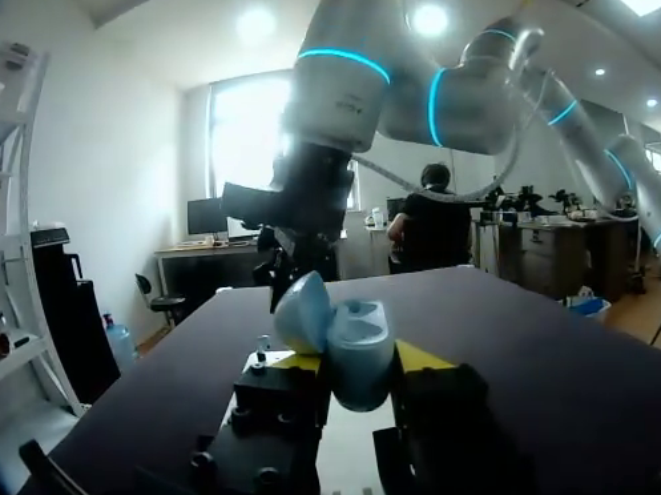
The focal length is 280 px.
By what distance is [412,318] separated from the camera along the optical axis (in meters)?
0.419

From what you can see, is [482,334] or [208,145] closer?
[482,334]

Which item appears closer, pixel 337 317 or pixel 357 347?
pixel 357 347

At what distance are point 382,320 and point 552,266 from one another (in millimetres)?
1759

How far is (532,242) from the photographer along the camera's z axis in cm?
148.6

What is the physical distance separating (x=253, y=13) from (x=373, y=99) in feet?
7.622

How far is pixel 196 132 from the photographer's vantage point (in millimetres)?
2686

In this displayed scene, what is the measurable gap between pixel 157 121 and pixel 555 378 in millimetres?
3062

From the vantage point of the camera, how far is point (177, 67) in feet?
6.815

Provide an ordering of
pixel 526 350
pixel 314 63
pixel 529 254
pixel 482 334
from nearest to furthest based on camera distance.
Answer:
pixel 314 63 → pixel 526 350 → pixel 482 334 → pixel 529 254

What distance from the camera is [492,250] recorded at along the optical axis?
2.083m

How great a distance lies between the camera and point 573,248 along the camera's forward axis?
1.218 metres

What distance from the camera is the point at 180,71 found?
216.1 centimetres

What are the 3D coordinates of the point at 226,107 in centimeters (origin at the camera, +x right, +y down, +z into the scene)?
(-119.7, -153.7, 269.6)

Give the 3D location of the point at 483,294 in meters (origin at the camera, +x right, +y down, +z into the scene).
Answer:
(0.287, 0.093, 0.469)

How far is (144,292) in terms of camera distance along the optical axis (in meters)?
1.562

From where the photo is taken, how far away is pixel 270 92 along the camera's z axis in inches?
104.74

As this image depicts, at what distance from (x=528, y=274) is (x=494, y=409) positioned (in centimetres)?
182.8

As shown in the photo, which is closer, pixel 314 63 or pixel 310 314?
pixel 310 314

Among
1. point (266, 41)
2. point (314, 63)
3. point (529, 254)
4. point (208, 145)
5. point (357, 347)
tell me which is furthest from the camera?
point (208, 145)

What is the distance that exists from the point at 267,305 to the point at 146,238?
2.130 meters

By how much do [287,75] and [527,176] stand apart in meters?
2.806

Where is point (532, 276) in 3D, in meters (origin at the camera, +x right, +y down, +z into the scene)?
(1.341, 0.208, 1.513)
